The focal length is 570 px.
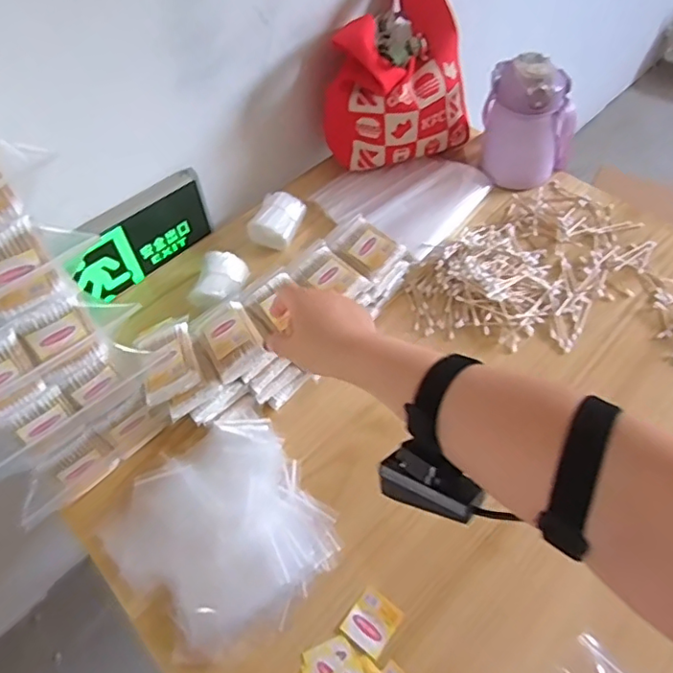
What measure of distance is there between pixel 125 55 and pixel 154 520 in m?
0.523

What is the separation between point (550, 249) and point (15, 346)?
61.2cm

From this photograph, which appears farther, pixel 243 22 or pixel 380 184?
pixel 380 184

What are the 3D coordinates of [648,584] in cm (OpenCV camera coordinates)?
(14.7, 11.5, 28.0)

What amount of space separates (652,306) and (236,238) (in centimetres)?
55.2

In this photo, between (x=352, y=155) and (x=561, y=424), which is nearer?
(x=561, y=424)

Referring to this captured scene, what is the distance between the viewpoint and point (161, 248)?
76.3 cm

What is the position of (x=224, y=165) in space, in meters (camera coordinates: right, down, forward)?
(-0.151, -0.234, 0.755)

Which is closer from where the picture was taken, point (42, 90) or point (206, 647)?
point (206, 647)

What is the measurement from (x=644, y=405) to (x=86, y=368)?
563 millimetres

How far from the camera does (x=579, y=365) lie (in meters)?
0.644

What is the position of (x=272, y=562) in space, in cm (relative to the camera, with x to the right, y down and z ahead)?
(-5.6, 19.8, 54.0)

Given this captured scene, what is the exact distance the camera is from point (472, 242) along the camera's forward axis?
72.5cm

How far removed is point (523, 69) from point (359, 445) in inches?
20.19

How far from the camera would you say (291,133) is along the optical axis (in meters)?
0.794

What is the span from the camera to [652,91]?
1.891 metres

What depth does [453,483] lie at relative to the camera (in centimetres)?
38.7

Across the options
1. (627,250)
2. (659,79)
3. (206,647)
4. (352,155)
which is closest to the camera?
(206,647)

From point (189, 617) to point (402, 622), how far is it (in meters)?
0.186

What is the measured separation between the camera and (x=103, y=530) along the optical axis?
58.9cm

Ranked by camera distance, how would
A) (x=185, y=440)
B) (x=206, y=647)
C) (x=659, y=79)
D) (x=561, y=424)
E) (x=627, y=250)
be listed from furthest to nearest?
(x=659, y=79)
(x=627, y=250)
(x=185, y=440)
(x=206, y=647)
(x=561, y=424)

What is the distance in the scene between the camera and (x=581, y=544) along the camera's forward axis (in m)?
0.309

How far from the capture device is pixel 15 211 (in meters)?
0.408
